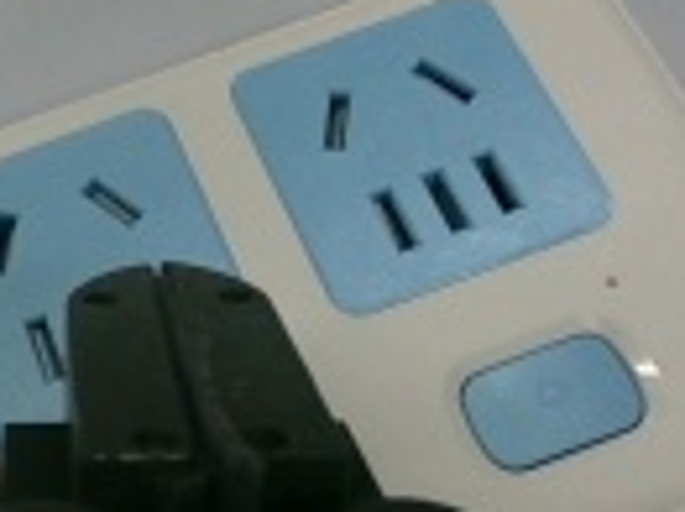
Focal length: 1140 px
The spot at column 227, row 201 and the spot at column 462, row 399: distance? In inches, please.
about 1.4 inches
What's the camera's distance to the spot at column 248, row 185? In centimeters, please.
about 13.6 centimeters
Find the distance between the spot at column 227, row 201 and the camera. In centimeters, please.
about 13.5 centimeters
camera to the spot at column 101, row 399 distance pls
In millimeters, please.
about 80 millimeters
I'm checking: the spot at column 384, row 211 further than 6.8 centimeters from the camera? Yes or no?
yes
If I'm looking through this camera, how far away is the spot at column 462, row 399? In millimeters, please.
about 128 millimeters
